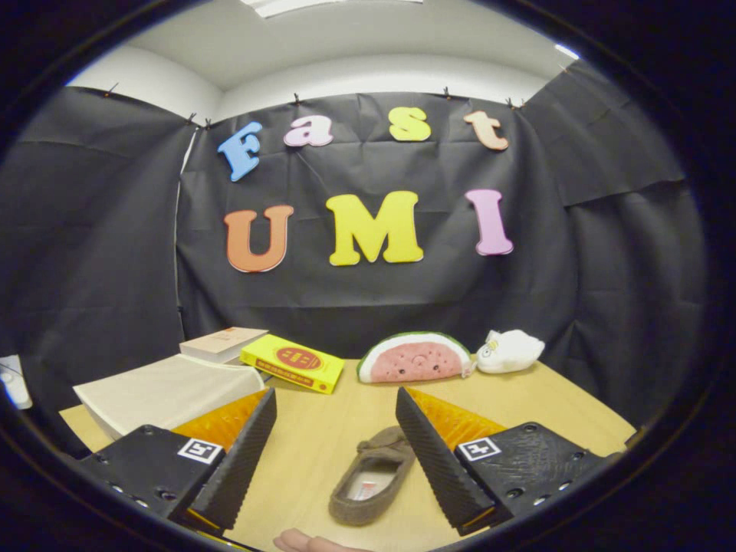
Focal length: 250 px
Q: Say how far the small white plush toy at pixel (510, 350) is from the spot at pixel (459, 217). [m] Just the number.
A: 0.608
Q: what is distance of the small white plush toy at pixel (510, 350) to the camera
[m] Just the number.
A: 0.548
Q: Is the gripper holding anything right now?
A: No, the jaws are empty.
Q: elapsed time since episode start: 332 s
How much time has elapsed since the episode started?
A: 332 s have elapsed since the episode started.
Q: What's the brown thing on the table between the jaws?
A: a slip-on shoe
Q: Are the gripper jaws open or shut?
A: open
